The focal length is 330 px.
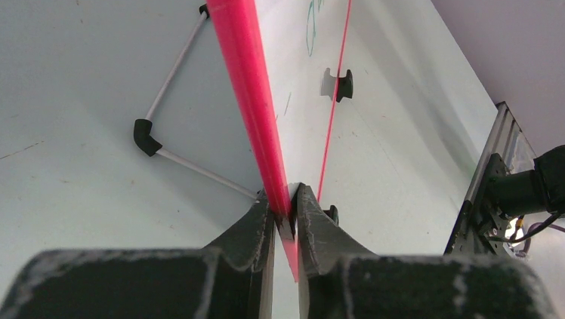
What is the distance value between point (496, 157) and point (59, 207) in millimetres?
618

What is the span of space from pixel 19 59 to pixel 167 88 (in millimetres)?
86

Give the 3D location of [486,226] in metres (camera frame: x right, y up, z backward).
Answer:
(0.288, -0.095, -0.450)

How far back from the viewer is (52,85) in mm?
199

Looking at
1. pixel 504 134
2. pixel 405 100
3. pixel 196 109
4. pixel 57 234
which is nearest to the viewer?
pixel 57 234

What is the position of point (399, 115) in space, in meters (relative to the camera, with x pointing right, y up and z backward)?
(0.155, 0.059, -0.427)

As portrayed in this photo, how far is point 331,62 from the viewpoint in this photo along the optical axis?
0.370 meters

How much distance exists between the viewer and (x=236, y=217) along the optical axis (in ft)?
0.798

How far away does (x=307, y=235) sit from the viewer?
3.43 inches

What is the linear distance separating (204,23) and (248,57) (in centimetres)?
25.0

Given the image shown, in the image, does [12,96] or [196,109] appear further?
[196,109]

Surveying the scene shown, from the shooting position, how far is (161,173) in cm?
22.2

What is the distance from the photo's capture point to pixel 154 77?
0.787 ft

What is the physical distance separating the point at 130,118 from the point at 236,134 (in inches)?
3.13

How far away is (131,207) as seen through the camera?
0.205 meters

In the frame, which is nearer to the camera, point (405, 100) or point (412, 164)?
point (412, 164)

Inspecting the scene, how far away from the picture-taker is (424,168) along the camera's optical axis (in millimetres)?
423
